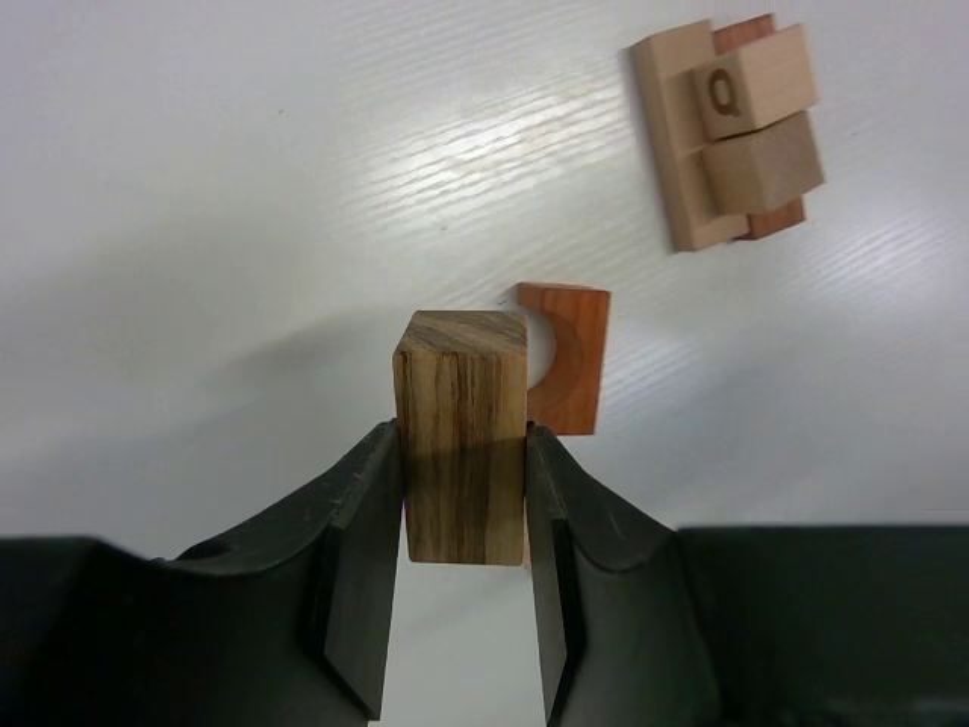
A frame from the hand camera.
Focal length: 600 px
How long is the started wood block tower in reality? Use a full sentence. The longest measurement of the started wood block tower is around 9 cm.
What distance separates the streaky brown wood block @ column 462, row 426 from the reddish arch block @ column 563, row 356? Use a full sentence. Measured point to point, the streaky brown wood block @ column 462, row 426 and the reddish arch block @ column 563, row 356 are 12 cm apart.
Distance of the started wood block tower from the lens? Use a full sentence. In camera coordinates, the started wood block tower has a depth of 23 cm.
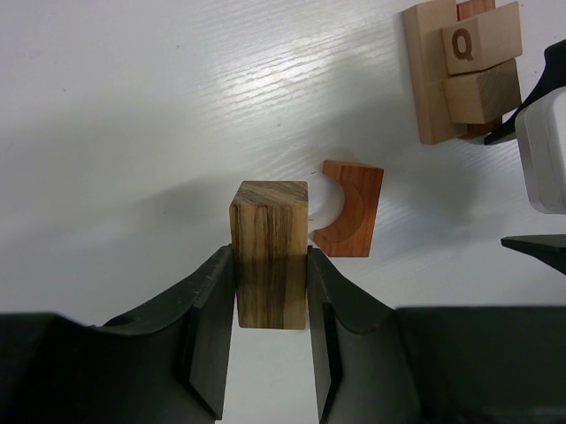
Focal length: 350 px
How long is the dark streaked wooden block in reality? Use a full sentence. The longest measurement of the dark streaked wooden block is around 6 cm.
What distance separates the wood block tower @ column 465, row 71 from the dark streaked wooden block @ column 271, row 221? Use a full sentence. Measured point to point, the wood block tower and the dark streaked wooden block are 17 cm apart.
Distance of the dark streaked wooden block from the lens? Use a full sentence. In camera coordinates, the dark streaked wooden block has a depth of 13 cm.
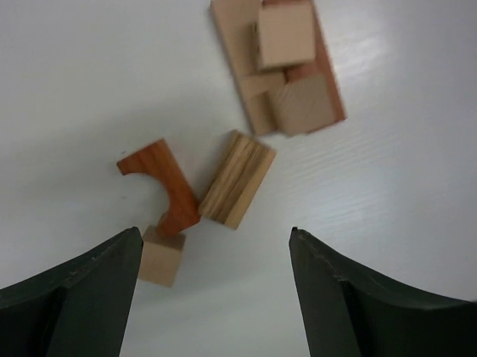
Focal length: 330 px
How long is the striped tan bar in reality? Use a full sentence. The longest measurement of the striped tan bar is around 6 cm.
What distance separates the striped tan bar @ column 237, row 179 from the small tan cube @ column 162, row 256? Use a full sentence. Measured point to point, the striped tan bar and the small tan cube are 7 cm apart.
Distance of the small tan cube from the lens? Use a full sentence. In camera coordinates, the small tan cube has a depth of 23 cm.
